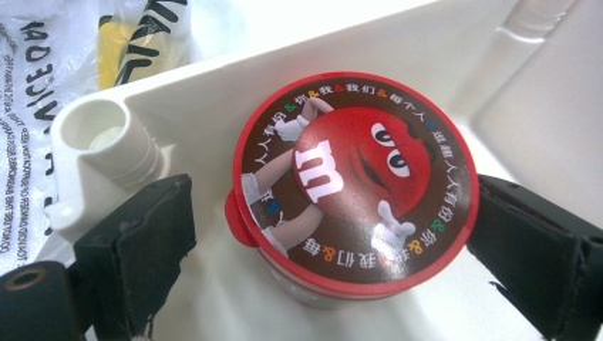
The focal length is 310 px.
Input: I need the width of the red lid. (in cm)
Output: roughly 6.2 centimeters
